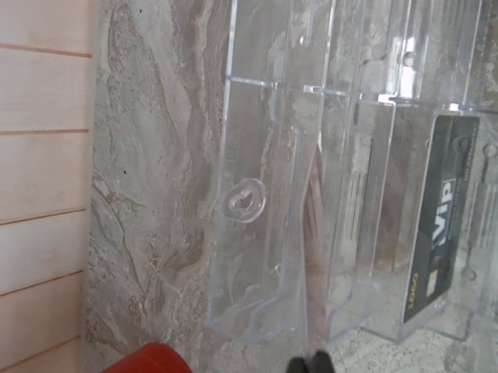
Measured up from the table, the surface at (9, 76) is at 48 mm.
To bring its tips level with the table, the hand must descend 141 mm.
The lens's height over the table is 220 mm.
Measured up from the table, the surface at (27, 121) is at 34 mm.
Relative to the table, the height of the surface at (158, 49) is 0 mm.
